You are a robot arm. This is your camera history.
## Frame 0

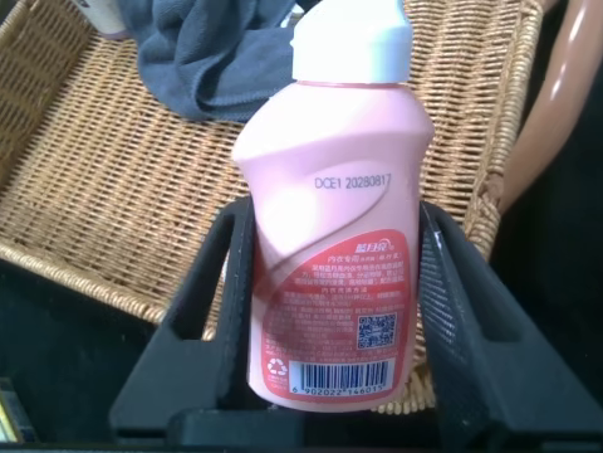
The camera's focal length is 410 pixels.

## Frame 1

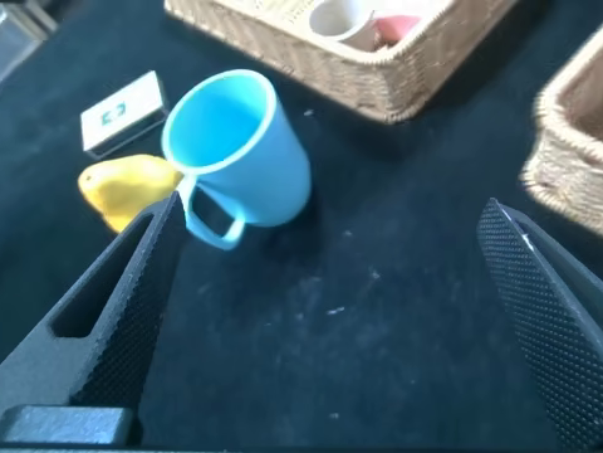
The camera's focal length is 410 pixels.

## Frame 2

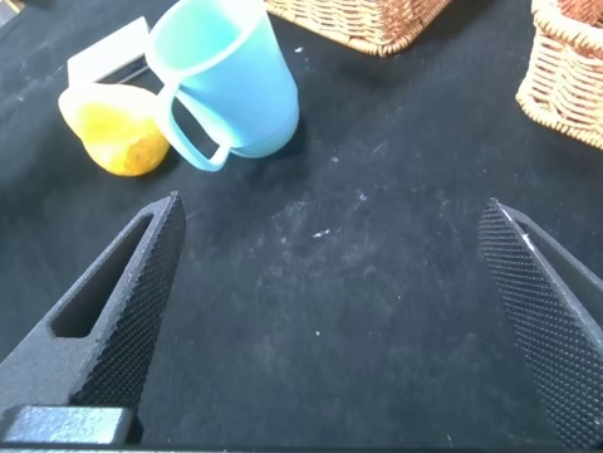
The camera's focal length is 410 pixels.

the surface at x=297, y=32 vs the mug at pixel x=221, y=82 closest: The mug at pixel x=221, y=82
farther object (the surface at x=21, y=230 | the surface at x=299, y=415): The surface at x=21, y=230
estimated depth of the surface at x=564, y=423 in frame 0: 2.5 inches
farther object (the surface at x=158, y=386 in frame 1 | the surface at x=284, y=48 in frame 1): The surface at x=284, y=48 in frame 1
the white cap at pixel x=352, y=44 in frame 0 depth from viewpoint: 3.6 inches
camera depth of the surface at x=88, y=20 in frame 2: 20.3 inches
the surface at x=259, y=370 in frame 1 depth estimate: 10.9 inches
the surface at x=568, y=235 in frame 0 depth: 8.6 inches
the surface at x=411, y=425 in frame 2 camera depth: 7.9 inches
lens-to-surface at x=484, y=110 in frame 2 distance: 10.6 inches
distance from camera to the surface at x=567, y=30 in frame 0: 5.0 inches
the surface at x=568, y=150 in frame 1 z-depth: 8.4 inches
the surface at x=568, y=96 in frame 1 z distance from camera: 8.8 inches
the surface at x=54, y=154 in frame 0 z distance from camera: 14.0 inches
